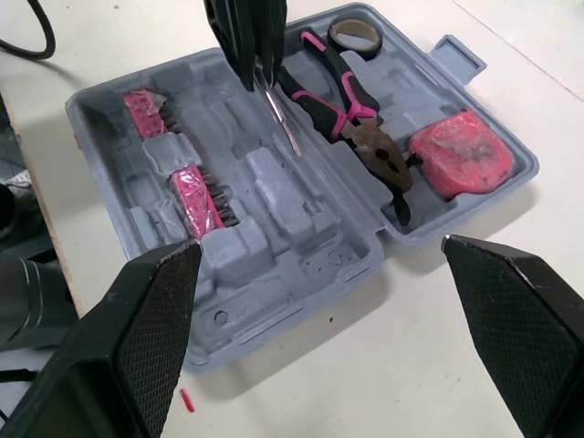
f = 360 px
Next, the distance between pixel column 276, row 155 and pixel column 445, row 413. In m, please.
My estimate is 0.172 m.
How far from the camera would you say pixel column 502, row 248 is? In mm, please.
That's 81 mm.
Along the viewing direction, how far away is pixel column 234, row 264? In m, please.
0.193 m, roughly.
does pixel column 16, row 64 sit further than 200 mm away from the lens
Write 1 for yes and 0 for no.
1
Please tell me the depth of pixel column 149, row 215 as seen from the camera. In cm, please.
Maybe 20.8 cm.
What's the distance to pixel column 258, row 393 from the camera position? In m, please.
0.174 m or so.
